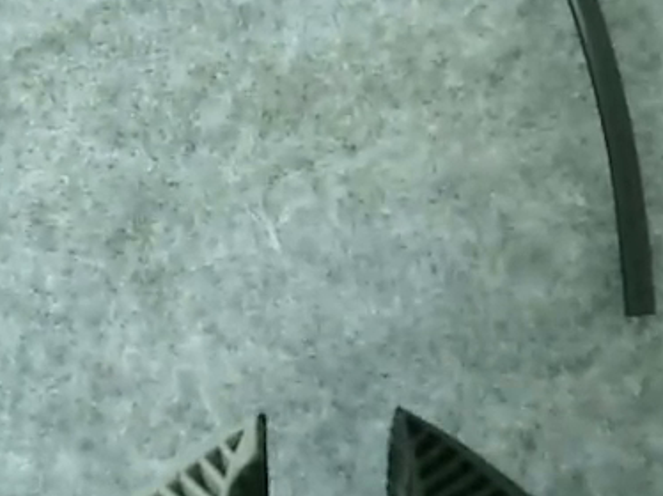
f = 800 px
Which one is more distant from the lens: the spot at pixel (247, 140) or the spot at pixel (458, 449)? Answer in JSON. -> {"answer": "spot at pixel (247, 140)"}
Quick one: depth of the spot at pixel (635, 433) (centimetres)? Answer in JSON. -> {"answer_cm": 14.3}
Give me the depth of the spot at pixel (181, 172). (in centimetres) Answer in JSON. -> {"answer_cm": 16.1}
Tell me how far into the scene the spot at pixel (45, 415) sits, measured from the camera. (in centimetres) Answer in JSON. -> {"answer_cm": 15.4}
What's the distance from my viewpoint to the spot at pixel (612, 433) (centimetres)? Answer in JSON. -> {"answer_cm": 14.3}
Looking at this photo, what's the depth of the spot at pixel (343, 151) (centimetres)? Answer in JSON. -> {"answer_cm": 15.8}
